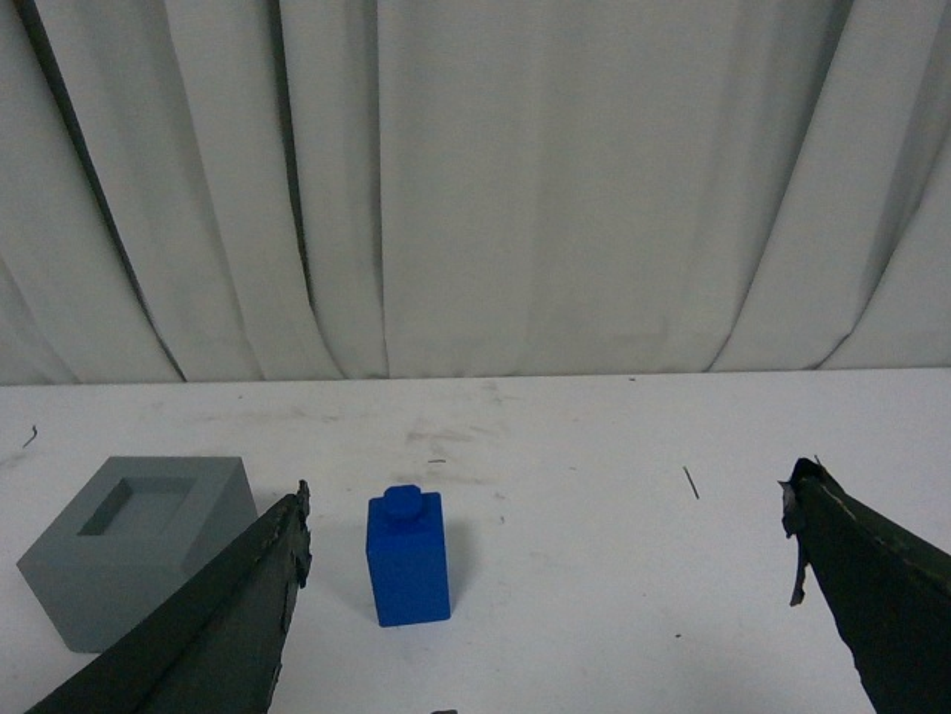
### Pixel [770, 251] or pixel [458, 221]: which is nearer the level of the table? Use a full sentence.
The one that's lower is pixel [770, 251].

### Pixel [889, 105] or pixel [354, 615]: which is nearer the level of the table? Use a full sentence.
The one that's lower is pixel [354, 615].

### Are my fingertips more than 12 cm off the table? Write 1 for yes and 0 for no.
1

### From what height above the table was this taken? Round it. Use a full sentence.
The lens's height over the table is 33 cm.

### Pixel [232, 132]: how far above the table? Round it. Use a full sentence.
Measured up from the table, pixel [232, 132] is at 26 cm.

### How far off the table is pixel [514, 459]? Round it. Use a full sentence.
Measured up from the table, pixel [514, 459] is at 0 cm.

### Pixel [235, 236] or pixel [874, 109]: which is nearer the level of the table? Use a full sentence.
The one that's lower is pixel [235, 236].

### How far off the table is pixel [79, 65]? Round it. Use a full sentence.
Measured up from the table, pixel [79, 65] is at 31 cm.

